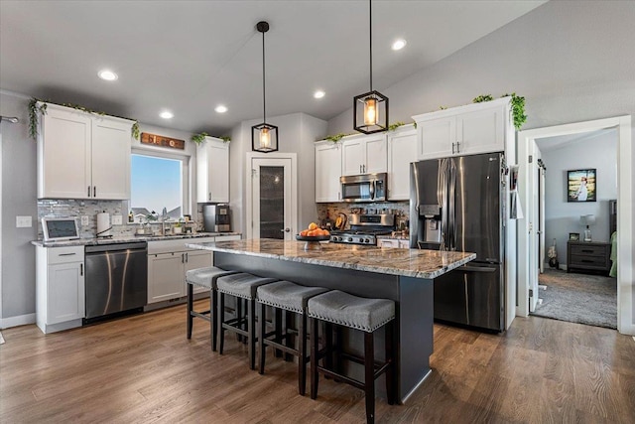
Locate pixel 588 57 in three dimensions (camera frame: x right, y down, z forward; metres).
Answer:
(3.03, -1.73, 3.65)

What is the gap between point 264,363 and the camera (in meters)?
2.61

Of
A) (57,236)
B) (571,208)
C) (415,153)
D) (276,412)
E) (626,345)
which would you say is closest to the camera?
(276,412)

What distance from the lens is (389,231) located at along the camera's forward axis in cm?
485

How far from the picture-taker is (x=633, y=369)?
8.57 ft

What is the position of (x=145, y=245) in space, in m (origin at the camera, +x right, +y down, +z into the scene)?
(-2.15, 0.42, 4.09)

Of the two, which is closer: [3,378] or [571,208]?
[3,378]

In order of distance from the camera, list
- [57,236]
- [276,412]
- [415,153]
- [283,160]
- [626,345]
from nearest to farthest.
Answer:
[276,412]
[626,345]
[57,236]
[415,153]
[283,160]

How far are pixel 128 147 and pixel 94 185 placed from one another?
65cm

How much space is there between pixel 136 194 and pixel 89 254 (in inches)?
53.9

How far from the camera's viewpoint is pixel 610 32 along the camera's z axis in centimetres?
354

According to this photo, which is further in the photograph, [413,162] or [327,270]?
[413,162]

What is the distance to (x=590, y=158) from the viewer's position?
6.57 m

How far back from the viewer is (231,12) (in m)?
3.02

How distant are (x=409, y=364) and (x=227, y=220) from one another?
12.6ft

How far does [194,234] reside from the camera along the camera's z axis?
470cm

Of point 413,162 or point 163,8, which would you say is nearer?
point 163,8

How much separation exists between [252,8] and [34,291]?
3.95 metres

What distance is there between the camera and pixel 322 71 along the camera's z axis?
432cm

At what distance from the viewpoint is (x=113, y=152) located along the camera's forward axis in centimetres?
415

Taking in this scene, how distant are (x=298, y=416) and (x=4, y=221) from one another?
12.6ft

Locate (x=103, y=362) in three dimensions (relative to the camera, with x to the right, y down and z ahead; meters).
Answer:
(-1.81, 1.28, 2.76)

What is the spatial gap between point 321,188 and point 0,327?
4.34m
